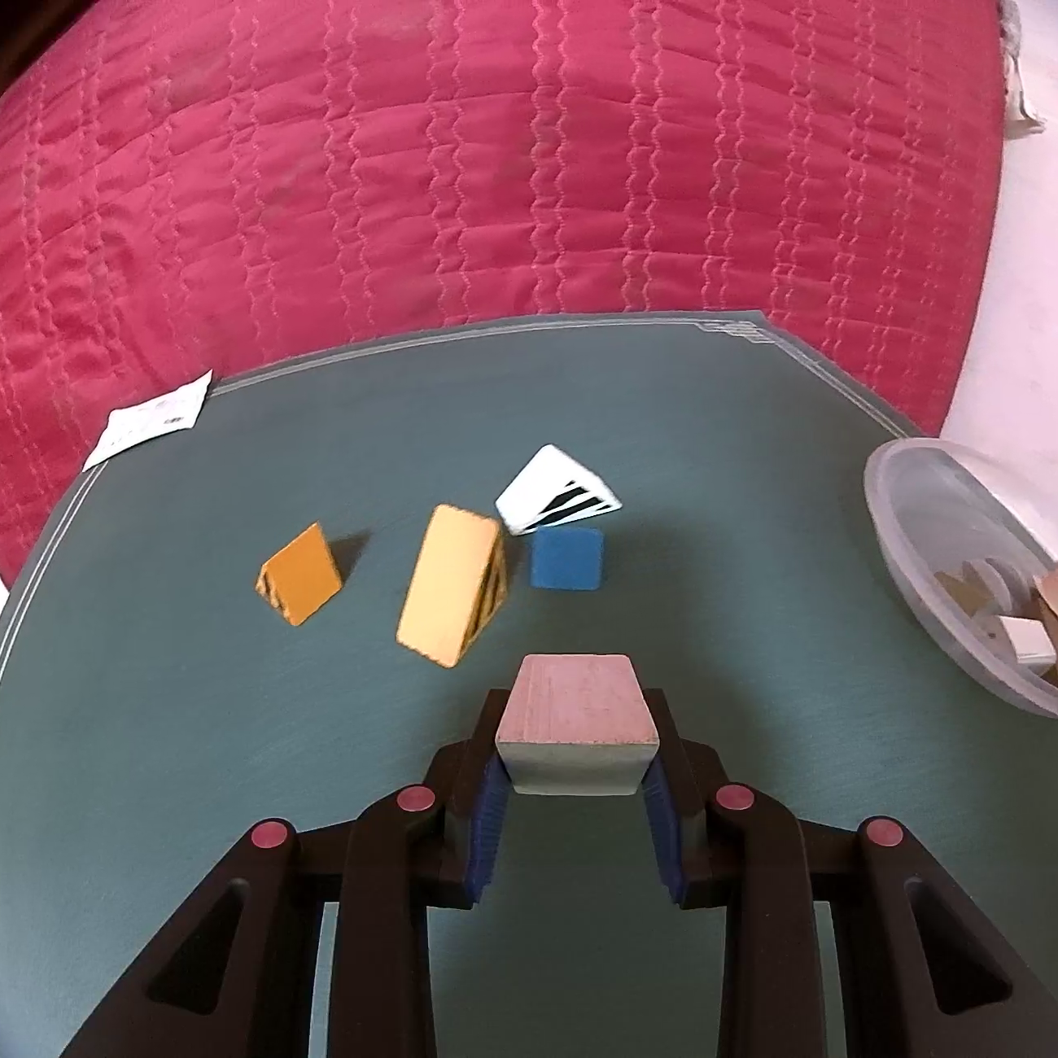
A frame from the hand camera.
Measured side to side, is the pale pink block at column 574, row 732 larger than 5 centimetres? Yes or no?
No
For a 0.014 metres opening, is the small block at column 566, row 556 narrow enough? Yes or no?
No
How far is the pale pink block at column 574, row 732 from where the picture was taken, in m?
Roughly 0.098 metres
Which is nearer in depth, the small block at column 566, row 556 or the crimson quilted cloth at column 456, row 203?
The small block
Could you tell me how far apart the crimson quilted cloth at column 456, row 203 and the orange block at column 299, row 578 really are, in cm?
Roughly 41.2 centimetres
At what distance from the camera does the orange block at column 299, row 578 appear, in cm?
Roughly 19.1 centimetres
